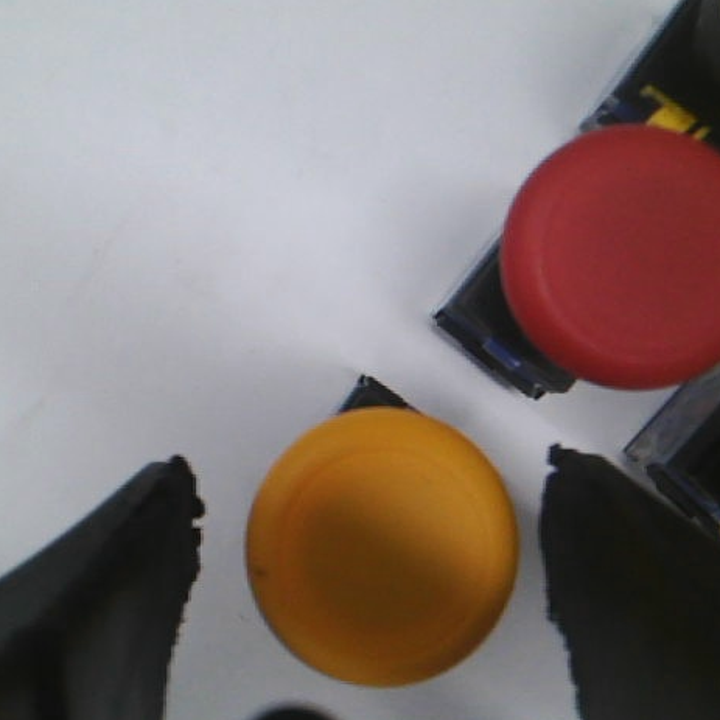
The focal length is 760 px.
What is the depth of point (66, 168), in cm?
18.2
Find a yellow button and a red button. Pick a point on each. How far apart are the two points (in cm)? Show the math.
Yellow button: pixel (384, 531), depth ~ 10.5 cm
Red button: pixel (636, 249), depth ~ 10.9 cm
Gap across the image ~ 5.3 cm
Depth gap = 10.9 - 10.5 = 0.4 cm
Total distance = sqrt(gap across the image**2 + depth gap**2) = sqrt(5.3**2 + 0.4**2) = 5.3 cm
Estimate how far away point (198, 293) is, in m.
0.182
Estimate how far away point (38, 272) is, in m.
0.181
